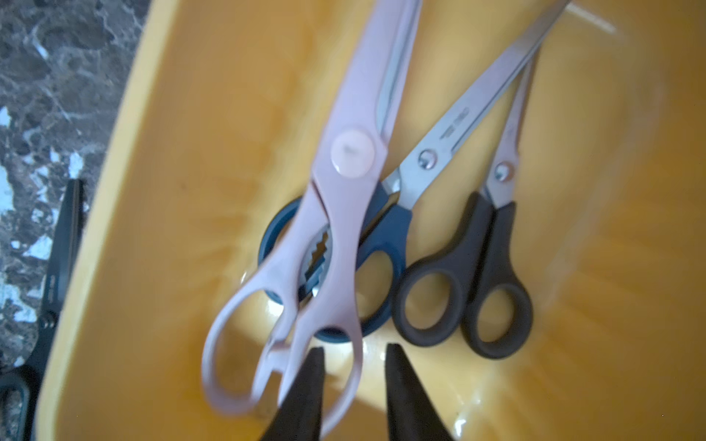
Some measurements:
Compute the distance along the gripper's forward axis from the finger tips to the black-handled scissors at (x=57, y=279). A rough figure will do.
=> It's 5 cm.
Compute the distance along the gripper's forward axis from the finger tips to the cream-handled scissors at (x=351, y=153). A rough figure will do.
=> It's 3 cm.
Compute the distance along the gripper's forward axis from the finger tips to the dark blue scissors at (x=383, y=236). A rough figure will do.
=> It's 3 cm.
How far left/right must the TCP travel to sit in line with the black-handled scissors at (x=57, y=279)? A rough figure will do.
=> It comes to 17 cm left.
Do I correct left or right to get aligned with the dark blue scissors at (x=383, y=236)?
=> The dark blue scissors at (x=383, y=236)? right.
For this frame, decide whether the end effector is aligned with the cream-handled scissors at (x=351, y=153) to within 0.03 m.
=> no
